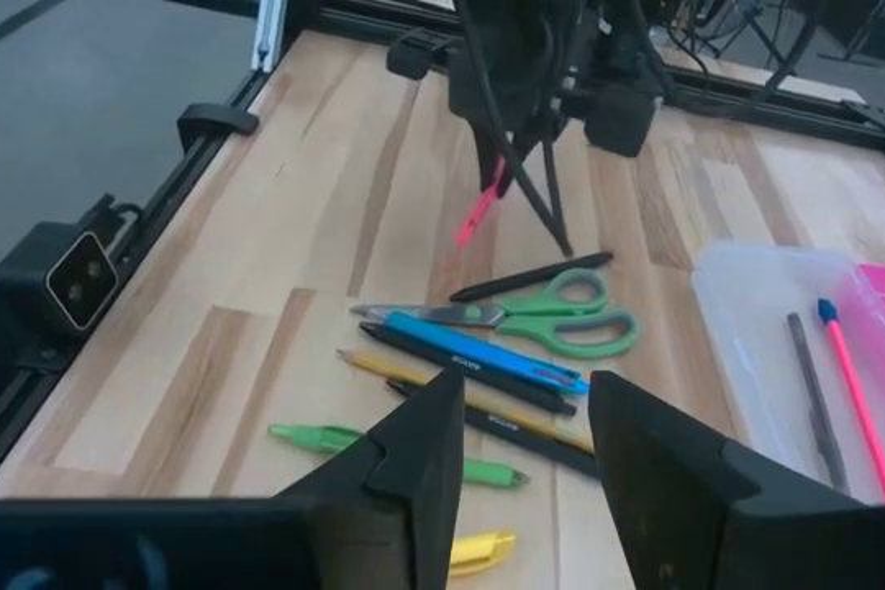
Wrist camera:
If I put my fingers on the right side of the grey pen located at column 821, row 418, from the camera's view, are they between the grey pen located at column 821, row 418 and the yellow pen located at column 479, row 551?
no
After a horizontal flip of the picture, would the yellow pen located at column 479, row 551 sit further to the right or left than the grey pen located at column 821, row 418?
right
